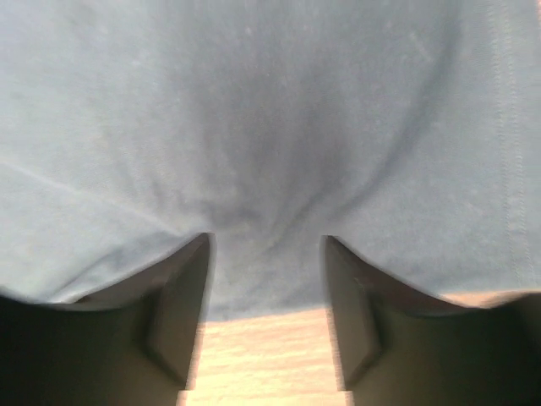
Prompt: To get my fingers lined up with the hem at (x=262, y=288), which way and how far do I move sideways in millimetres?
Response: The side offset from the fingertips to the hem at (x=262, y=288) works out to 3mm left.

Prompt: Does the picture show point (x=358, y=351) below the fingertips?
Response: Yes.

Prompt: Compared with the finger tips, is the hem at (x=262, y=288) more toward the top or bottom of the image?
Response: The hem at (x=262, y=288) is nearer the bottom of the image than the finger tips.

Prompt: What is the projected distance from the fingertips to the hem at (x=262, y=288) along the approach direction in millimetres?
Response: Projected onto the approach axis, the distance from the fingertips to the hem at (x=262, y=288) comes to 7mm.

